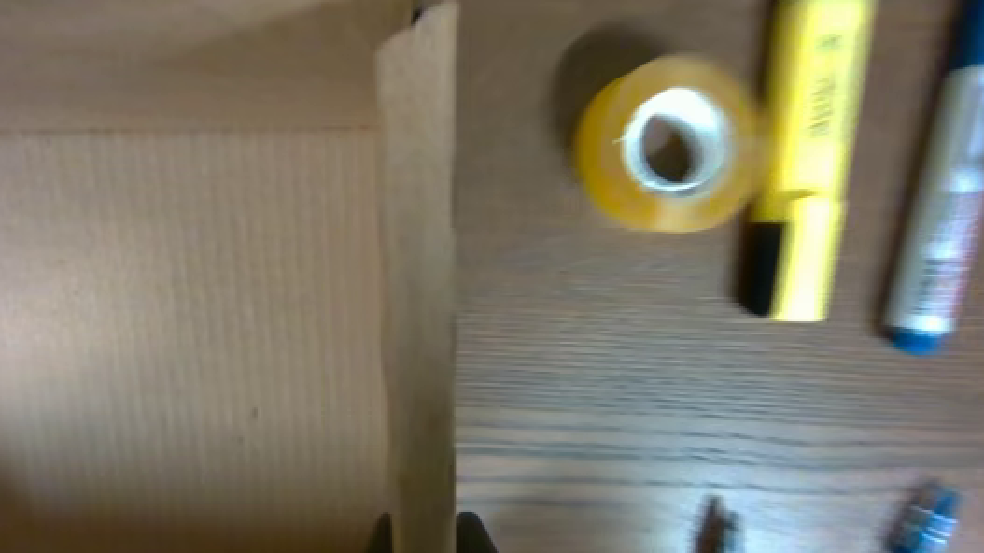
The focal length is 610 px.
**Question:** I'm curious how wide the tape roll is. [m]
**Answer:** 0.062m

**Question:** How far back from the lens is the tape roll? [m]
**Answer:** 0.194m

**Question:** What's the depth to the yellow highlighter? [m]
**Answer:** 0.210m

